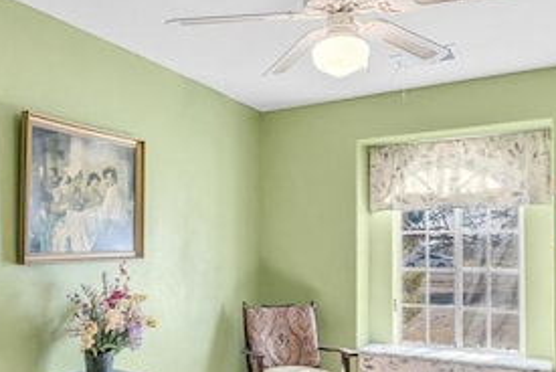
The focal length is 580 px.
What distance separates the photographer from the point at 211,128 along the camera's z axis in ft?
13.9

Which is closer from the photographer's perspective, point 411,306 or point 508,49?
point 508,49

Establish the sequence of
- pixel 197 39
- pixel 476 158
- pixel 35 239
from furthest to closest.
pixel 476 158 > pixel 197 39 > pixel 35 239

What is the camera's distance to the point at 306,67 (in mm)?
3770

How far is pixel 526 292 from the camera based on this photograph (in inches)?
164

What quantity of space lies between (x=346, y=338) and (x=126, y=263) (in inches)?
76.4

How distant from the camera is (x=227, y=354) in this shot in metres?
4.24

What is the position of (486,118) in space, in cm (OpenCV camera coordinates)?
(138, -43, 410)

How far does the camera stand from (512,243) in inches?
167

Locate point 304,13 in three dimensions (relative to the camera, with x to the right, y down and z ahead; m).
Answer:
(0.09, -0.64, 2.27)

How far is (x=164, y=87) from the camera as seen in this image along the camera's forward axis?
374 centimetres

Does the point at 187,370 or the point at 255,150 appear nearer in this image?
the point at 187,370

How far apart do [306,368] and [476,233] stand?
159 cm

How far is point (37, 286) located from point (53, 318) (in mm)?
198

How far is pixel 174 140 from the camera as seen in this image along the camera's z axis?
151 inches

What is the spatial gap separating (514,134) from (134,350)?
294cm

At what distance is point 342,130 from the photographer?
15.1ft

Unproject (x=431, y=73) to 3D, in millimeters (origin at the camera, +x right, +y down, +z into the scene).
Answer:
(988, -715, 4005)

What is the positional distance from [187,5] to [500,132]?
97.0 inches

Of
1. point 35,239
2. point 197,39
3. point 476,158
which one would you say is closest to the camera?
point 35,239

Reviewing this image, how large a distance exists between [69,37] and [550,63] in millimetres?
2895

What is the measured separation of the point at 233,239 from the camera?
4.44 m

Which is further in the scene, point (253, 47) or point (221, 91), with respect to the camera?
point (221, 91)
